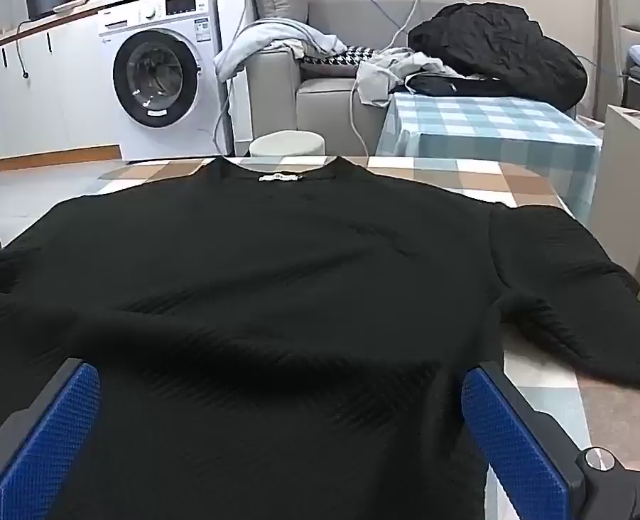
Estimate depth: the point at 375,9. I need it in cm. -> Approximately 244.2 cm.
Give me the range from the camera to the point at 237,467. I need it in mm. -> Maybe 211 mm.
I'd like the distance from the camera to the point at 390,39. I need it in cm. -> 238.2 cm or so.
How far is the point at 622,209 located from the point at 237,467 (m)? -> They're about 0.997 m apart.
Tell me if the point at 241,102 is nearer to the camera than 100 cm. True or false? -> False.
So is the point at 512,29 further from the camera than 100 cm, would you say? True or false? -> True.
